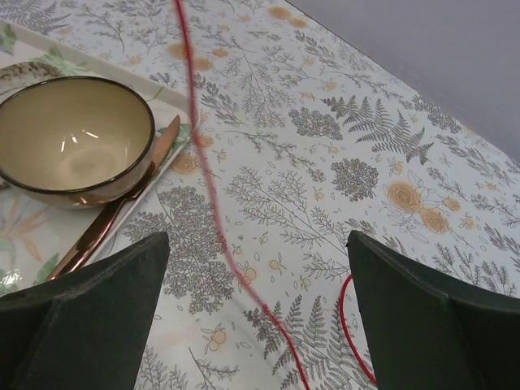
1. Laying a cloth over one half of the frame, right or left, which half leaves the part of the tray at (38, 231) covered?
left
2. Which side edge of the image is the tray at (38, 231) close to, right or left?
left
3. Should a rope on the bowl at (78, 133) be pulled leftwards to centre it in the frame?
no
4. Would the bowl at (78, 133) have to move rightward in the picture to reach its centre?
yes
